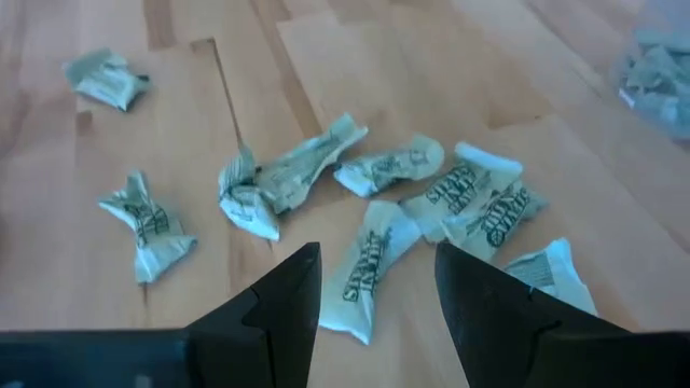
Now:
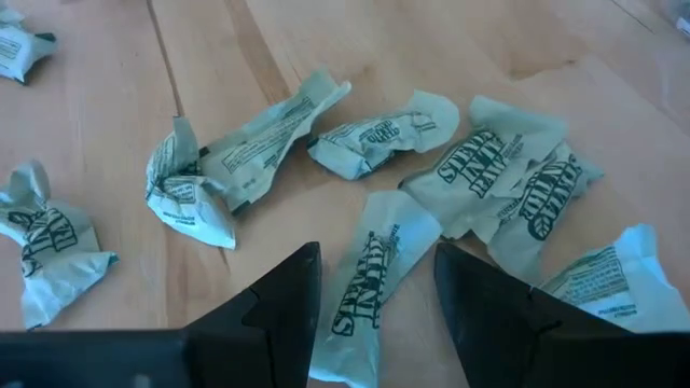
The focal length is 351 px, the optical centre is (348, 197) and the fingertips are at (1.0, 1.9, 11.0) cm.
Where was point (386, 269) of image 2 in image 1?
[381, 258]
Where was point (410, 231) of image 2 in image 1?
[399, 233]
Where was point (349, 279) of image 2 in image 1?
[355, 263]
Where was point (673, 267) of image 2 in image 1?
[589, 271]
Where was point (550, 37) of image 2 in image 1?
[523, 97]
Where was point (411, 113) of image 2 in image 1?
[410, 151]
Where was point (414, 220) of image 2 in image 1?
[402, 226]
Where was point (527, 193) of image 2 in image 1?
[488, 213]
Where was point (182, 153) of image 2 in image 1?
[245, 171]
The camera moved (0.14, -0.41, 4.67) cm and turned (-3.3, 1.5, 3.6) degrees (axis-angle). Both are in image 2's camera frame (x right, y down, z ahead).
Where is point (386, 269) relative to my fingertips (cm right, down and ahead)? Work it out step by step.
In image 1: (381, 258)
Lens distortion: small
Corrected for the turn = (381, 258) rotated by (3.3, -1.5, -3.6) degrees = (375, 235)
Shift in y = 235 - 269 = -34 px
Pixels from centre = 235 - 197 = 38 px
Depth = (focal length · move down - pixels from centre · move ahead) / shift = (351 · (-0.41) - 38 · 4.67) / (-34) = (-143.91 - 177.46) / (-34) = -321.37 / (-34) = 9.5 cm
Right of the camera = (x - centre x) · depth / focal length = (386 - 348) · 9.5 / 351 = 1.0 cm
Down from the camera = (y - centre y) · depth / focal length = (269 - 197) · 9.5 / 351 = 1.9 cm
From the fingertips = (right, down, depth) - fingertips = (1.0, 1.9, 9.5) - (1.0, 1.9, 11.0) = (0.0, 0.0, -1.5) cm
If I closed now, would that point be between the fingertips? yes
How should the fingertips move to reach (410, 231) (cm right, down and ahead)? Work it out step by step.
In image 1: (399, 233)
Lens distortion: small, but there's too little parallax to triangulate reliably
Depth by eye ≈ 10.7 cm
Right of the camera = (x - centre x) · depth / focal length = (410 - 348) · 10.7 / 351 = 1.9 cm
Down from the camera = (y - centre y) · depth / focal length = (231 - 197) · 10.7 / 351 = 1.0 cm
From the fingertips = (right, down, depth) - fingertips = (1.9, 1.0, 10.7) - (1.0, 1.9, 11.0) = (0.9, -0.9, -0.3) cm
If I closed now, would that point be between the fingertips? yes
